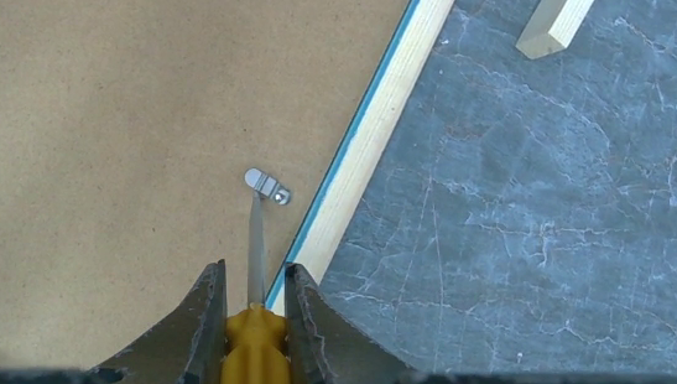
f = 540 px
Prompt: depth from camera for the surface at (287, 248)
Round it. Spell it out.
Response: Twenty-three centimetres.

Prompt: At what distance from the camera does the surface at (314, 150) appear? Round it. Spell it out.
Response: Twenty-three centimetres.

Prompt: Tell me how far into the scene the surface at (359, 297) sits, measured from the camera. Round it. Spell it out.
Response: Twenty-five centimetres.

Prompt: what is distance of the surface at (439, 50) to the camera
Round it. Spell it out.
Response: Twenty-seven centimetres.

